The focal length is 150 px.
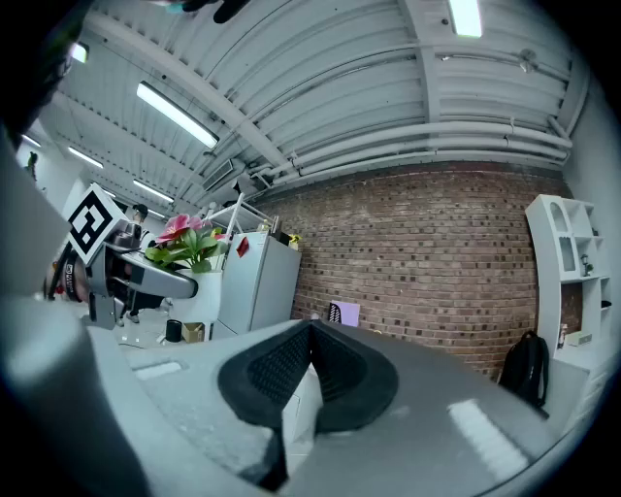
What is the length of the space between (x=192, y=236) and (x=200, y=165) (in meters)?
3.38

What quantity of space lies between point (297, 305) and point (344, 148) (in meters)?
1.72

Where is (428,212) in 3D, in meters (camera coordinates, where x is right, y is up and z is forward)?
(1.068, 0.322, 1.114)

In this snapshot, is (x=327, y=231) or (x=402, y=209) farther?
(x=327, y=231)

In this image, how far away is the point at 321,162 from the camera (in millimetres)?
1597

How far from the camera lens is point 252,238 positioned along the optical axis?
1231 millimetres

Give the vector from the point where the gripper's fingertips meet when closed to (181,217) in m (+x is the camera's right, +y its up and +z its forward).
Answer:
(-0.167, 0.093, 0.052)

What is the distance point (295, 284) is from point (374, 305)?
2.600ft

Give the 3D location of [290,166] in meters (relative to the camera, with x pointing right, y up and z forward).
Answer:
(-0.254, 1.006, 1.685)

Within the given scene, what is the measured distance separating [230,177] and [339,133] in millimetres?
1854

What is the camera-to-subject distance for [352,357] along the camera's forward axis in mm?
65

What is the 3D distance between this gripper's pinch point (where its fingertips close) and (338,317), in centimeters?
121.3

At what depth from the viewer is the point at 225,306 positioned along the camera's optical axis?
3.799 feet

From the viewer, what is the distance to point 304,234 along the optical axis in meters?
1.76

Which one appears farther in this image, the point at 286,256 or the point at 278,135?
the point at 278,135

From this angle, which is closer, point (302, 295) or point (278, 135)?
point (302, 295)

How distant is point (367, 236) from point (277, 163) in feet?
5.37

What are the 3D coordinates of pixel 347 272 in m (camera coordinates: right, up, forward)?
(0.345, -0.234, 1.346)

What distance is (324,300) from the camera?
137.1 centimetres

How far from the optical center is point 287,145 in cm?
182.3

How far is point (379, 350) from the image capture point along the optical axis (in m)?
0.06

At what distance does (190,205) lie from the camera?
3938mm

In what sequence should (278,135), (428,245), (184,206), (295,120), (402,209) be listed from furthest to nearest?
(184,206) → (278,135) → (295,120) → (402,209) → (428,245)

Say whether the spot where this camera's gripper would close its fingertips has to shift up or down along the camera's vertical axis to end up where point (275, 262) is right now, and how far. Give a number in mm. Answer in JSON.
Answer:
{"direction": "down", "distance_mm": 79}

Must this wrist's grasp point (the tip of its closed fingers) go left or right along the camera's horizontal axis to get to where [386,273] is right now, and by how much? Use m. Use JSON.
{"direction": "right", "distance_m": 0.652}

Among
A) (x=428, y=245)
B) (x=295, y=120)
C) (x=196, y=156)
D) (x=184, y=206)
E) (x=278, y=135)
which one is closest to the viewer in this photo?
(x=428, y=245)

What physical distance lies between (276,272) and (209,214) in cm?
171.8
